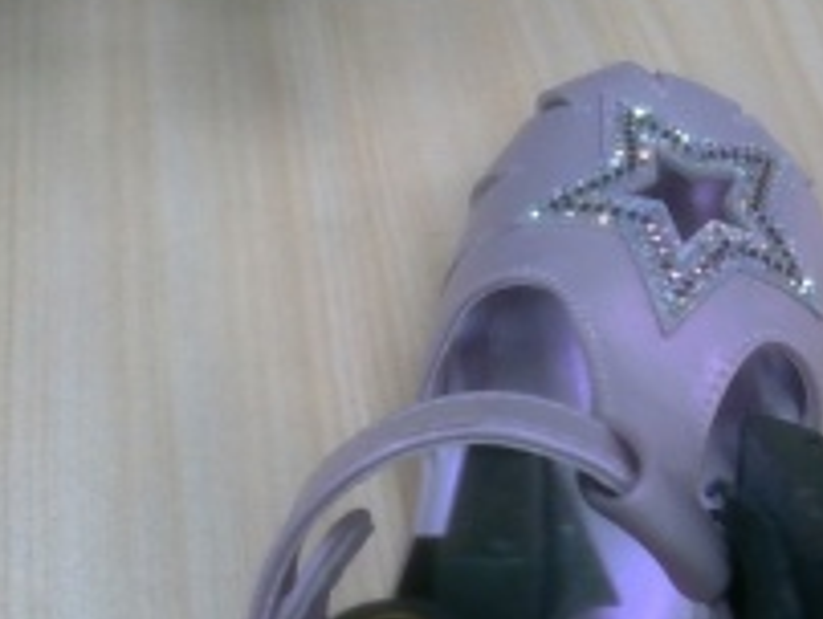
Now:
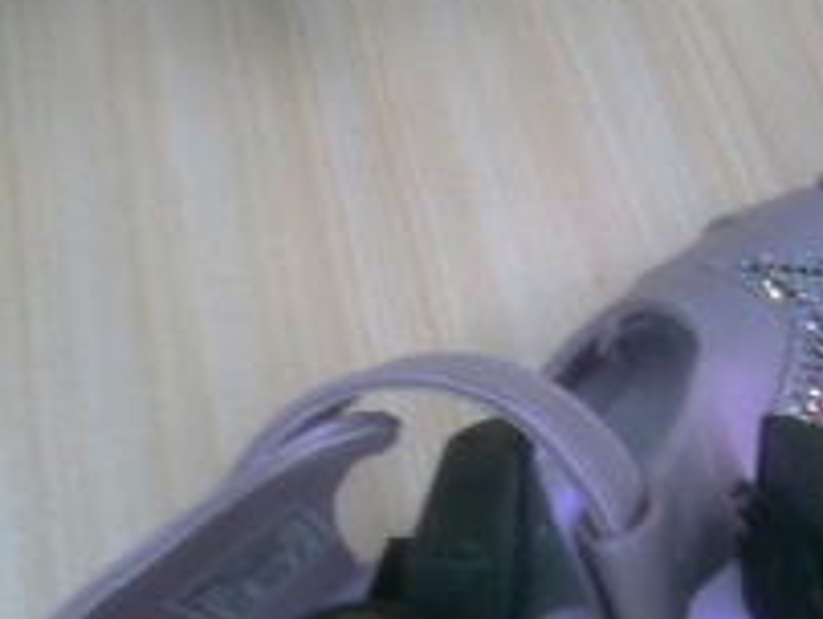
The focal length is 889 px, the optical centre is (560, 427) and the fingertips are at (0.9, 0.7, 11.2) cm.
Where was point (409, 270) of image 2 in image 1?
[380, 326]
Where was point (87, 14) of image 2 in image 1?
[95, 86]
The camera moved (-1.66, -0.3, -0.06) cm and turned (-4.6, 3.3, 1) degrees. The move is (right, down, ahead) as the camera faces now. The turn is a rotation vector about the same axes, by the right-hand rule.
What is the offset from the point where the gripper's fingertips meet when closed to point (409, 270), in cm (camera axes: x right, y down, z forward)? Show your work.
In image 1: (380, 326)
Lens distortion: small
Without the rotation = (380, 326) rotated by (4.6, -3.3, -1) degrees = (321, 255)
Shift in x = 321 - 409 = -88 px
Pixels from centre = 321 - 560 = -239 px
Depth = (focal length * move right - pixels from centre * move ahead) / shift = (889 * (-1.66) - (-239) * (-0.06)) / (-88) = (-1475.74 - 14.34) / (-88) = -1490.08 / (-88) = 16.9 cm
Right of the camera = (x - centre x) * depth / focal length = (409 - 560) * 16.9 / 889 = -2.9 cm
Down from the camera = (y - centre y) * depth / focal length = (270 - 427) * 16.9 / 889 = -3.0 cm
From the fingertips = (right, down, depth) - fingertips = (-2.9, -3.0, 16.9) - (0.9, 0.7, 11.2) = (-3.8, -3.7, 5.7) cm
Between the fingers? no
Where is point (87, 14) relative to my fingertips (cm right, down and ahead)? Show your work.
In image 1: (95, 86)
Lens distortion: small
Without the rotation = (95, 86) rotated by (4.6, -3.3, -1) degrees = (2, -3)
Shift in x = 2 - 87 = -85 px
Pixels from centre = 2 - 560 = -558 px
Depth = (focal length * move right - pixels from centre * move ahead) / shift = (889 * (-1.66) - (-558) * (-0.06)) / (-85) = (-1475.74 - 33.48) / (-85) = -1509.22 / (-85) = 17.8 cm
Right of the camera ~ -9.6 cm
Down from the camera ~ -8.4 cm
From the fingertips = (right, down, depth) - fingertips = (-9.6, -8.4, 17.8) - (0.9, 0.7, 11.2) = (-10.5, -9.1, 6.6) cm
Between the fingers? no
